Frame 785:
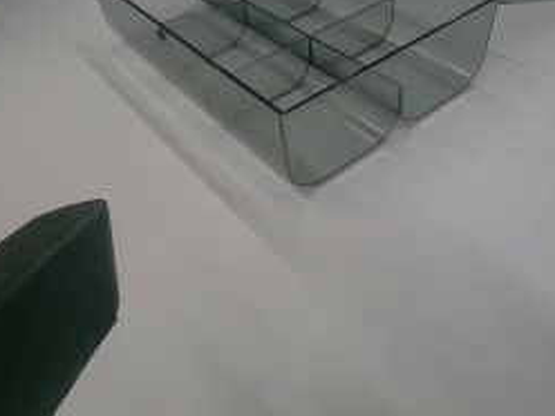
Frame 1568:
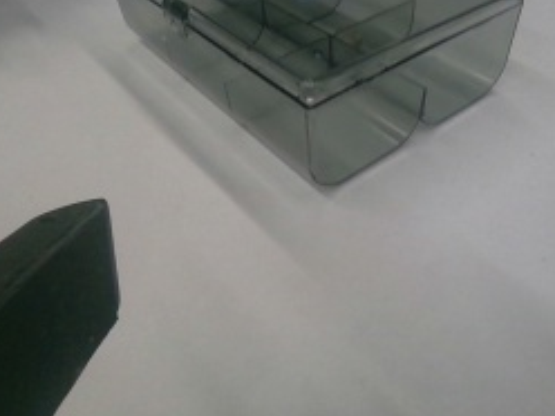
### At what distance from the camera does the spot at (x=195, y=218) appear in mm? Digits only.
193

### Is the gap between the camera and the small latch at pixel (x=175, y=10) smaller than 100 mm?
nope

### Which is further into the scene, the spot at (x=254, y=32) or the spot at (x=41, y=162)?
spot at (x=254, y=32)

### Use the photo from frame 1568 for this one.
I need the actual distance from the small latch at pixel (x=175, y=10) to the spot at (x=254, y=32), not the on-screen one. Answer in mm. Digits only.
78

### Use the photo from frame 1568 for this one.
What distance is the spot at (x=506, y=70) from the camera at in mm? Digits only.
247

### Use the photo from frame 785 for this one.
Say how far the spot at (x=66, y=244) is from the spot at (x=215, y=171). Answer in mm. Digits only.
142

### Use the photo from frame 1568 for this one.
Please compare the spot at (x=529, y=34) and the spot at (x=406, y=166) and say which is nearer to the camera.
spot at (x=406, y=166)

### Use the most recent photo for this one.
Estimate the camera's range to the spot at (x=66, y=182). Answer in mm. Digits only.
214

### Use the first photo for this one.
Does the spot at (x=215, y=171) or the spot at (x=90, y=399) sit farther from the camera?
spot at (x=215, y=171)

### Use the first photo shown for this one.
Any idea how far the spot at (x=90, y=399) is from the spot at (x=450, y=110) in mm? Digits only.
189

